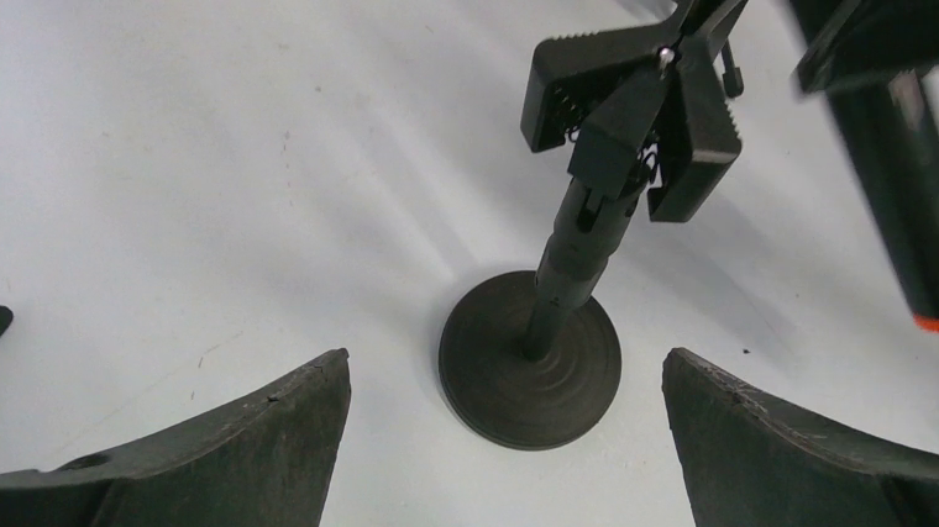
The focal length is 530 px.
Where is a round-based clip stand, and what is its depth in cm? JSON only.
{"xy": [531, 404], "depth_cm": 30.3}
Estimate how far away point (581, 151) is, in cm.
12.5
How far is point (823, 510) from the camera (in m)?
0.07
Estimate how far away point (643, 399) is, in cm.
32.2
